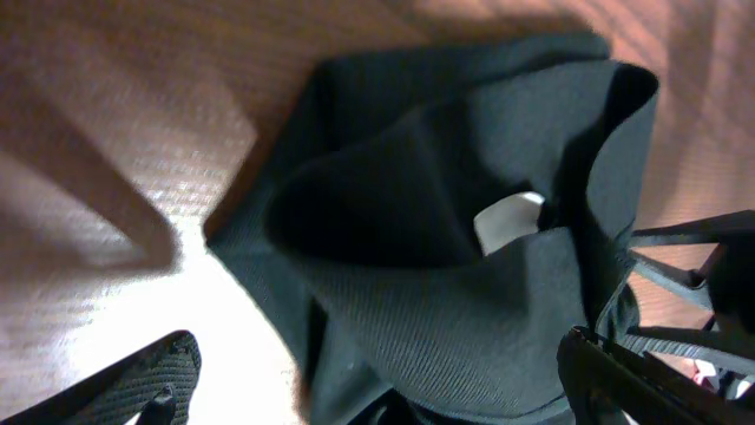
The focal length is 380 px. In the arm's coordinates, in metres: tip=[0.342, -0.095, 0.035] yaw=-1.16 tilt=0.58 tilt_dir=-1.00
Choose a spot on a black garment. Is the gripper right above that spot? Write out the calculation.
Black garment: pixel (431, 130)
Spot straight below the gripper: (353, 323)
Gap right in the picture ≈ 0.046 m
Gap up in the picture ≈ 0.044 m
Picture right, in the arm's axes = (cos(yaw), sin(yaw)) = (cos(-1.16), sin(-1.16)) = (0.399, -0.917)
Picture up, in the arm's axes = (-sin(yaw), cos(yaw)) = (0.917, 0.399)
Move = gap right · picture right + gap up · picture up = 0.046 · (0.399, -0.917) + 0.044 · (0.917, 0.399) = (0.059, -0.025) m
Target = tip + move = (0.342, -0.095) + (0.059, -0.025) = (0.401, -0.120) m
Distance to move = √(0.059² + (-0.025)²) = 0.064 m
Lined up (within 0.02 m)? 0.064 ≥ 0.02, so no
